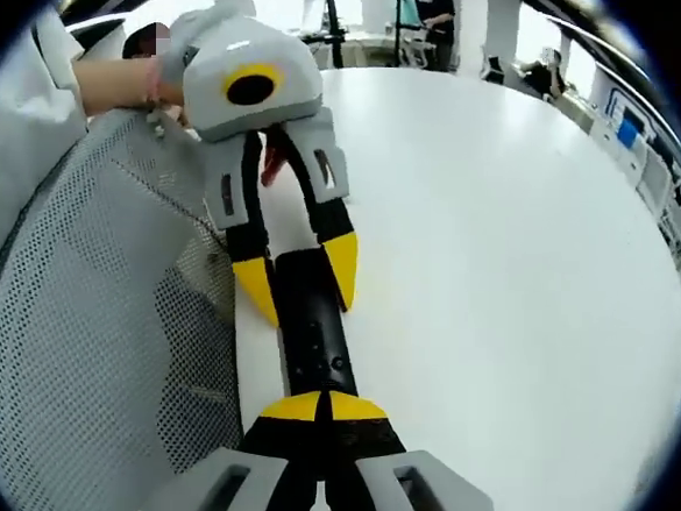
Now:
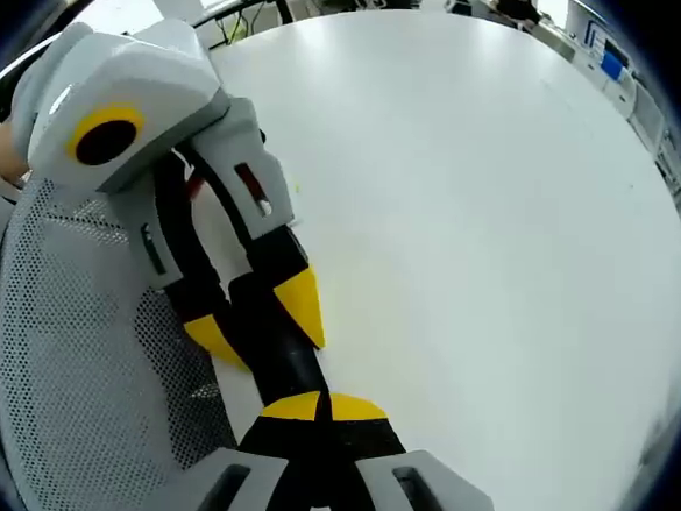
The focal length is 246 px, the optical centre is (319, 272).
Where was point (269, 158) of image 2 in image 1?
[339, 151]
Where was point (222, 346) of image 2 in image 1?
[263, 288]
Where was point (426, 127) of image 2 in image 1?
[446, 172]
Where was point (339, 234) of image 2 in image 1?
[368, 237]
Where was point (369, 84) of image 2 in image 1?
[404, 133]
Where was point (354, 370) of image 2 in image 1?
[368, 345]
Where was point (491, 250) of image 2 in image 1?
[491, 267]
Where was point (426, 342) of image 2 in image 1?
[433, 330]
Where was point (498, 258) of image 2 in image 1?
[496, 274]
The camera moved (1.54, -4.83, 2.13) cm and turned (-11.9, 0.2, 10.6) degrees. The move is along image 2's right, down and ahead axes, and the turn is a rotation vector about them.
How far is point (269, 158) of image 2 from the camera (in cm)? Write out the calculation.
In image 1: (339, 151)
Lens distortion: too large to triangulate
Depth ≈ 8.8 cm
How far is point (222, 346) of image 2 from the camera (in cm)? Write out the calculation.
In image 1: (263, 288)
Lens distortion: too large to triangulate
Depth ≈ 11.3 cm
